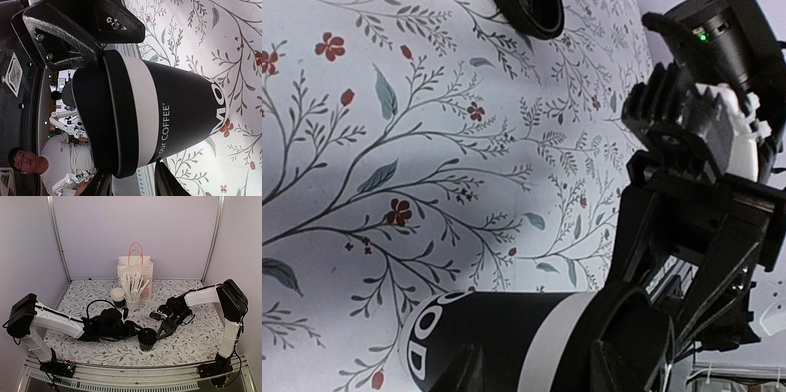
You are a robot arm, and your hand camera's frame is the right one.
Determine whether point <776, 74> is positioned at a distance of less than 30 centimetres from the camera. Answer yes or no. yes
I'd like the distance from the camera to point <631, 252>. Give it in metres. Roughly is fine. 0.17 metres
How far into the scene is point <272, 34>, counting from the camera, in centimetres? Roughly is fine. 12 centimetres
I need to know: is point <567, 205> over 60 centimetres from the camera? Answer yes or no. no
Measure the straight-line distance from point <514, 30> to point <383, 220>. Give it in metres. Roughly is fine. 0.18 metres
